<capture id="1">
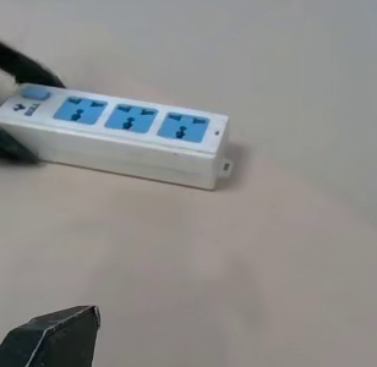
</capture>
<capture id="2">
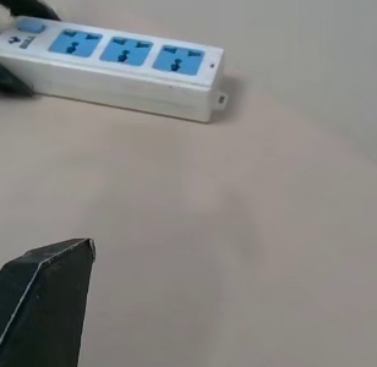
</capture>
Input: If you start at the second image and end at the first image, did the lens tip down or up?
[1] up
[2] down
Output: 1
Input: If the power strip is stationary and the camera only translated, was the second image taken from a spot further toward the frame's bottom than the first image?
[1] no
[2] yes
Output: 2
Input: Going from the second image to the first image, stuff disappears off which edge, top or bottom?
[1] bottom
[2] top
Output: 1
